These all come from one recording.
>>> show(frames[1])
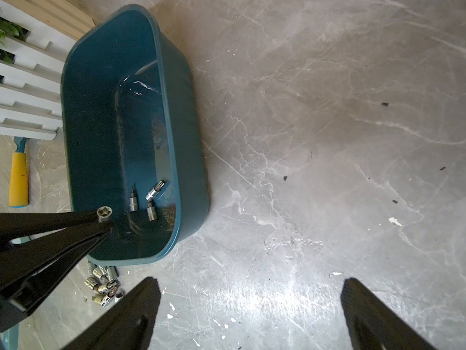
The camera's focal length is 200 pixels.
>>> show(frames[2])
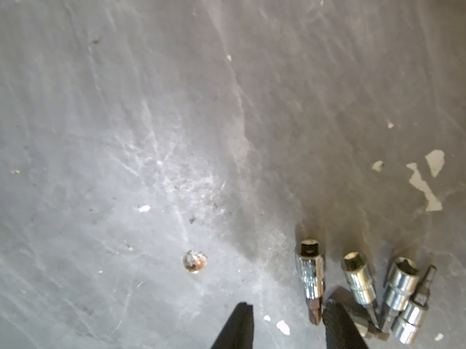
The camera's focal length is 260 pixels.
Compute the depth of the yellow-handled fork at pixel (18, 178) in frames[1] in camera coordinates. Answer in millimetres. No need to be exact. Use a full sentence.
The yellow-handled fork at pixel (18, 178) in frames[1] appears at a camera distance of 421mm.

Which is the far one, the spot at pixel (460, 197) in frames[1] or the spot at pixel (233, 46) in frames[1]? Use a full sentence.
Between the spot at pixel (460, 197) in frames[1] and the spot at pixel (233, 46) in frames[1], the object deeper in the scene is the spot at pixel (233, 46) in frames[1].

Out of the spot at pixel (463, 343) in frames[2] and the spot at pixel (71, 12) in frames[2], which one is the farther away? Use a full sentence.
Of the two, the spot at pixel (463, 343) in frames[2] and the spot at pixel (71, 12) in frames[2], the farther is the spot at pixel (463, 343) in frames[2].

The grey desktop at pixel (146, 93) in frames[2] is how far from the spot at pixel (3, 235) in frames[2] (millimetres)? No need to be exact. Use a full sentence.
Going straight from the spot at pixel (3, 235) in frames[2] to the grey desktop at pixel (146, 93) in frames[2] covers 83mm.

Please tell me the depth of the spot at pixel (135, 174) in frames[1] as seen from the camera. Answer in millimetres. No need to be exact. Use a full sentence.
In camera coordinates, the spot at pixel (135, 174) in frames[1] has a depth of 296mm.

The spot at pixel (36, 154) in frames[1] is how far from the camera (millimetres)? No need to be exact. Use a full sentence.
Seen from the camera, the spot at pixel (36, 154) in frames[1] lies at a depth of 427mm.

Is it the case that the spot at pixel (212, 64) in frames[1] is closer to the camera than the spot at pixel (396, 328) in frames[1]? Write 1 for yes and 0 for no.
0

